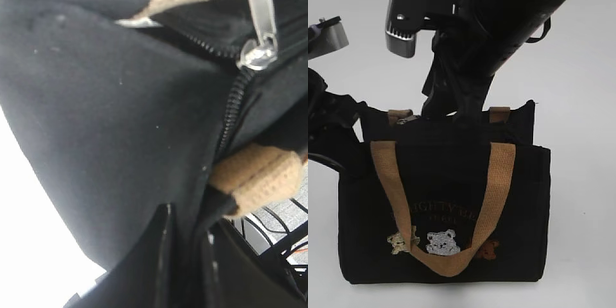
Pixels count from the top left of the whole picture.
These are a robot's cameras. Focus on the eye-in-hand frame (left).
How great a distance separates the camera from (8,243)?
29.6 cm

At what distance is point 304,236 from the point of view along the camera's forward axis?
51.1cm

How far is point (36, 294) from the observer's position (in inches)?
12.25

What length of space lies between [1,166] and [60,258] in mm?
99

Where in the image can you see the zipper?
[230,122]

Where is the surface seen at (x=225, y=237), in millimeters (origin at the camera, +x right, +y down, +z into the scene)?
(21, 25, 97)

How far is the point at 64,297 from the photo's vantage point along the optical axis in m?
0.319

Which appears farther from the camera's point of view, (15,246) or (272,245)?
(272,245)

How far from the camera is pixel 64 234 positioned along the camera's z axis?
0.310 meters

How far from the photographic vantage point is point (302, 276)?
0.493 meters

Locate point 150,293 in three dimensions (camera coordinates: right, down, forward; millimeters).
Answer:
(-1, 30, 73)

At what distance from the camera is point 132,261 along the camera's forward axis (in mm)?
88

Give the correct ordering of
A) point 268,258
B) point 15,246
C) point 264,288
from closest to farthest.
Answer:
point 264,288
point 15,246
point 268,258

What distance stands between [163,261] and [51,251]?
0.814 ft

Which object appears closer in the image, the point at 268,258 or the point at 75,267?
the point at 75,267

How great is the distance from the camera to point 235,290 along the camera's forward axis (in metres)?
0.072

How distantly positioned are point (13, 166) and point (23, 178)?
0.045ft

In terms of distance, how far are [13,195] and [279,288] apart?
263mm
